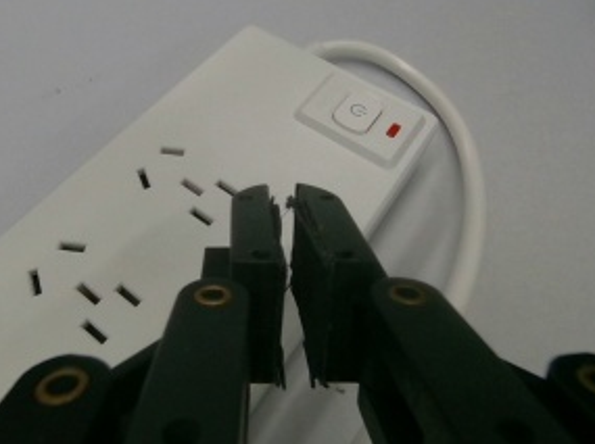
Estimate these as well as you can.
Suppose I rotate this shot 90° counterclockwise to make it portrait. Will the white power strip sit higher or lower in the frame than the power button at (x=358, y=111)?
lower

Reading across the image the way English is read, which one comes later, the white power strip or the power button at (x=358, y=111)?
the power button

